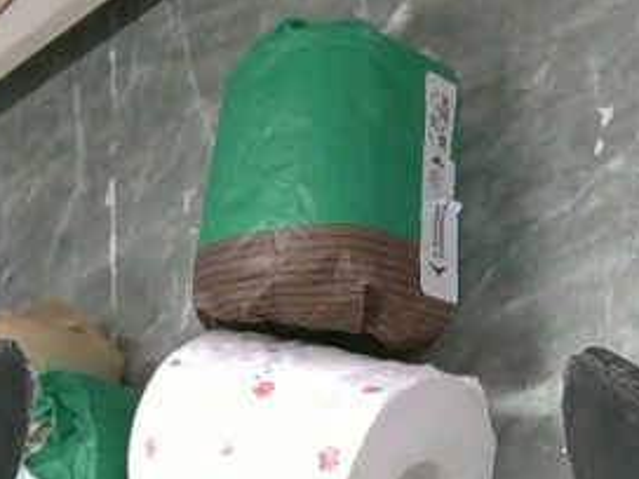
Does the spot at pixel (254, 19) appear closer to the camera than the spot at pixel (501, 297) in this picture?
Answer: No.
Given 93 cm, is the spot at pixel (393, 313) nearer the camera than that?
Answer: Yes.
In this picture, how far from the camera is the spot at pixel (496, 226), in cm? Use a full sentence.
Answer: The range from the camera to the spot at pixel (496, 226) is 43.8 cm.
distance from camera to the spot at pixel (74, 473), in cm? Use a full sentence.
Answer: From the viewpoint of this photo, the spot at pixel (74, 473) is 38.7 cm away.
